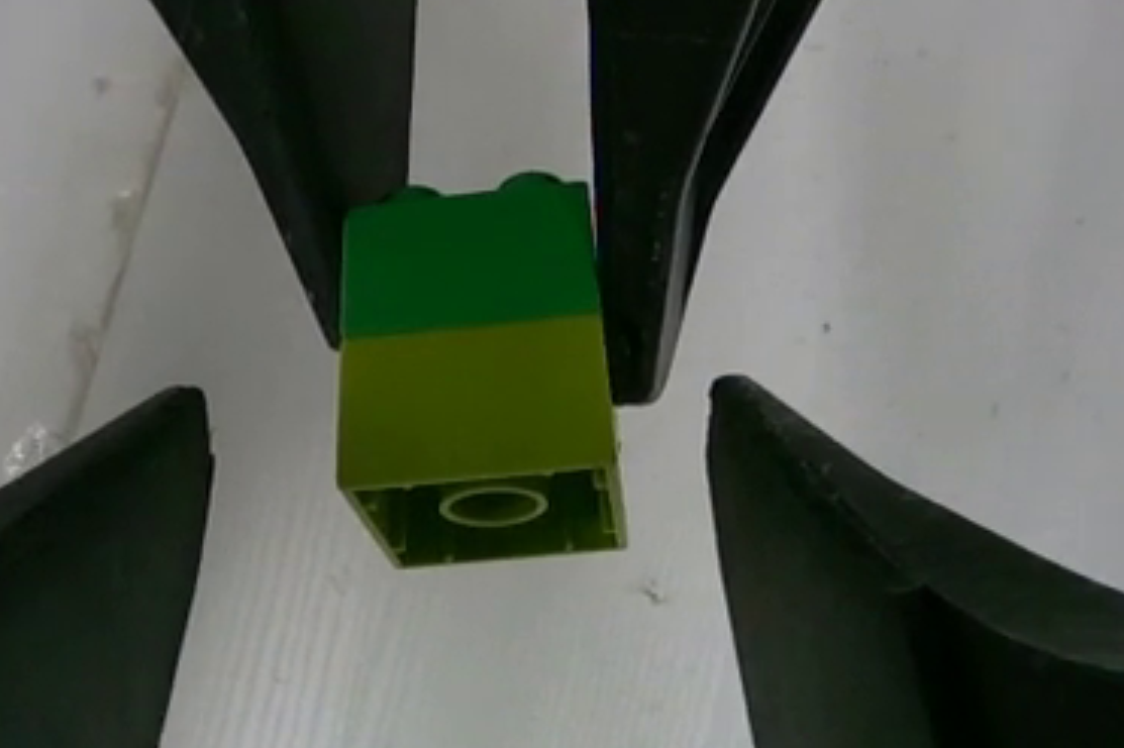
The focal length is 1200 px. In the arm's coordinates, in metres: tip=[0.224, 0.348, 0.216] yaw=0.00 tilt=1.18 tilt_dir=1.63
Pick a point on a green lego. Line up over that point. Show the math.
Green lego: at (477, 413)
Where the gripper would land: (457, 411)
Error right in the image ≈ 0.004 m
Error up in the image ≈ -0.002 m
Image right, in the arm's axes = (cos(yaw), sin(yaw)) = (cos(0.00), sin(0.00)) = (1.000, 0.000)
Image up, in the arm's axes = (-sin(yaw), cos(yaw)) = (0.000, 1.000)
Move = error right × image right + error up × image up = 0.004 × (1.000, 0.000) + (-0.002) × (0.000, 1.000) = (0.004, -0.002) m
Target = tip + move = (0.224, 0.348) + (0.004, -0.002) = (0.228, 0.346) m
Distance to move = √(0.004² + (-0.002)²) = 0.004 m
Lined up before moving (within 0.02 m)? 0.004 < 0.02, so yes
